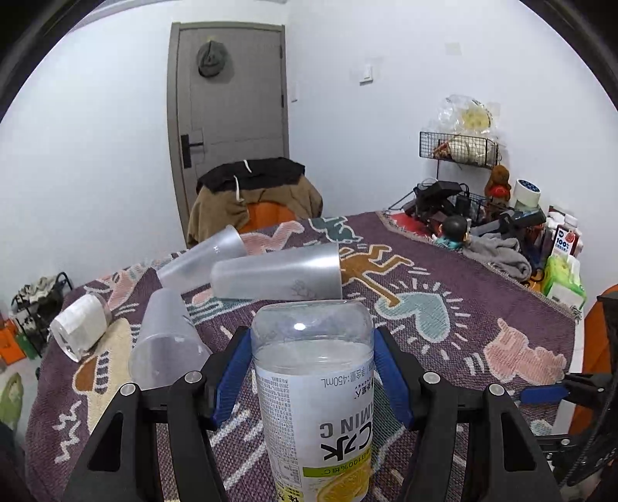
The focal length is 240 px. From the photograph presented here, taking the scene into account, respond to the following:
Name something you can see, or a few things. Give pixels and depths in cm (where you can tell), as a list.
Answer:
- small white-labelled jar (79, 326)
- doll (454, 232): 43.5 cm
- brown jacket (255, 197): 102.0 cm
- wire rack (459, 149)

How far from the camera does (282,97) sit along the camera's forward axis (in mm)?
1465

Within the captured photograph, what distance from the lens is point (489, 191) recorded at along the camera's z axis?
22.52 inches

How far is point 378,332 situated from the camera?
0.350 ft

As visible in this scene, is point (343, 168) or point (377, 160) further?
point (343, 168)

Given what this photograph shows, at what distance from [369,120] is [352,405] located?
1.228m

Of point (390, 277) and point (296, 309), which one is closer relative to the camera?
point (296, 309)

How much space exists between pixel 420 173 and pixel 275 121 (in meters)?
1.207

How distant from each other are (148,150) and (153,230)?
0.559m

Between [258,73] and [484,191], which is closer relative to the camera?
[484,191]

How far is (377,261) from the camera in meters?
0.440

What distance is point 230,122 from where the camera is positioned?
1.362 m

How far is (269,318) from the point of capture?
4.12 inches

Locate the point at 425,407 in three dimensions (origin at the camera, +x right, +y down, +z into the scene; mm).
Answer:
(38, 46, 63)

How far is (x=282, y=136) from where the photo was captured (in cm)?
161.5

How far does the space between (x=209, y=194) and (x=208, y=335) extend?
31.41 inches

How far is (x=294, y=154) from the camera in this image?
1.654 m

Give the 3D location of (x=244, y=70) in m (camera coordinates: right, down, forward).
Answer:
(-0.476, -1.415, 1.209)
